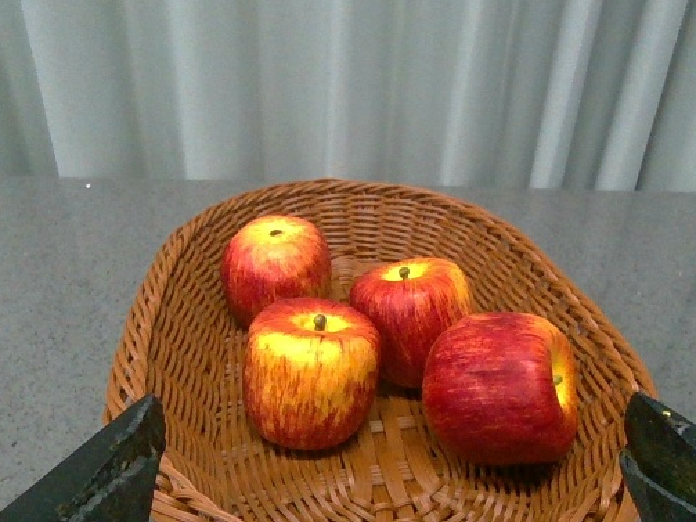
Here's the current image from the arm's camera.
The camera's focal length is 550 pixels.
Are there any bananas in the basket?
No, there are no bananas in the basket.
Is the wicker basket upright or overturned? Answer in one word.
Upright
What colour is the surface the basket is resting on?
The surface is grey.
Could you work out the distance between the wicker basket seen at x=177, y=291 and the spot at x=455, y=215 in inches? Leave out the unit.
8
